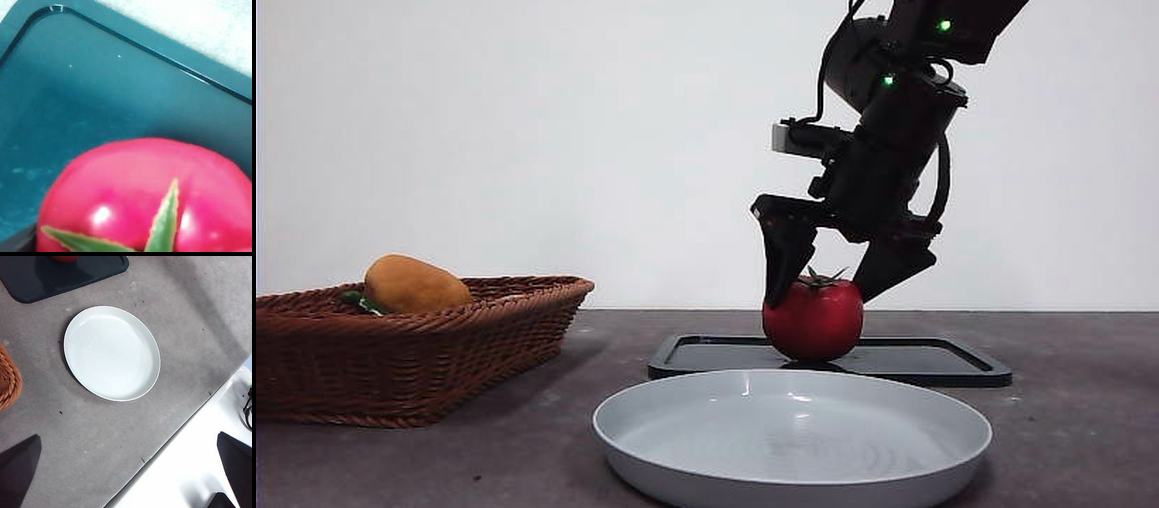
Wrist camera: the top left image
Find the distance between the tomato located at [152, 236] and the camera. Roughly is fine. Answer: Depth: 9 cm.
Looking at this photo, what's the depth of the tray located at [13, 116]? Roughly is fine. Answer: 18 cm, roughly.
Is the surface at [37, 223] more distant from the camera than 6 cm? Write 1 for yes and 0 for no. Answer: 1
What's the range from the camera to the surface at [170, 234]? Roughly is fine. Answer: Somewhere near 9 cm.
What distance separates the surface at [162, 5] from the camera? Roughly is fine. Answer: Depth: 19 cm.
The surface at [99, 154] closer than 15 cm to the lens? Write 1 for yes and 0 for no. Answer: 1
